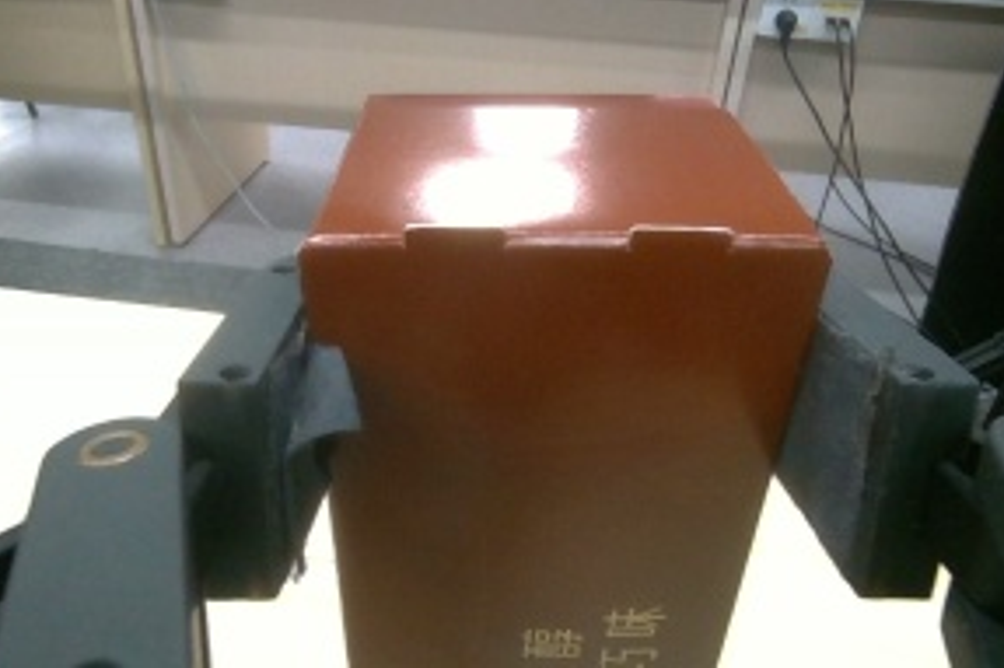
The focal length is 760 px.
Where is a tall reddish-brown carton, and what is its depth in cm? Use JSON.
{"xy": [568, 257], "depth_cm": 6.9}
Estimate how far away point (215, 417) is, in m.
0.066
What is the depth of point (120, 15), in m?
1.444
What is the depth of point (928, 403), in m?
0.067
